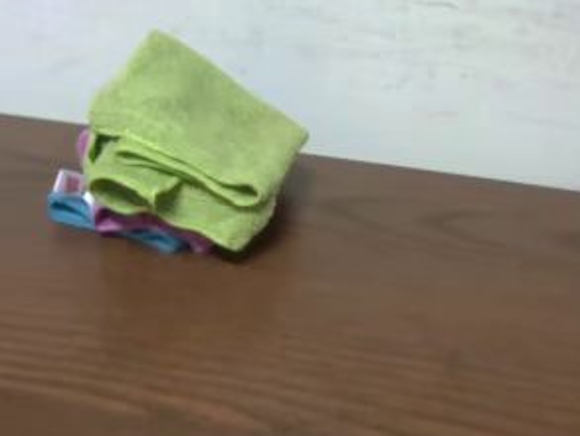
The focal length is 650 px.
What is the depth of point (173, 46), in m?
0.456
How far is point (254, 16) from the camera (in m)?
0.559
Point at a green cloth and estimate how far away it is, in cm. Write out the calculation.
Position in the image: (193, 149)
Endpoints: (94, 99), (276, 190)
Size in pixels = sqrt((276 - 94)^2 + (190 - 99)^2) = 203 px
Real size ≈ 12.9 cm
Depth = focal length * real size / size in pixels = 650 * 12.9 / 203 = 41.3 cm
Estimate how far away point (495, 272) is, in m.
0.477
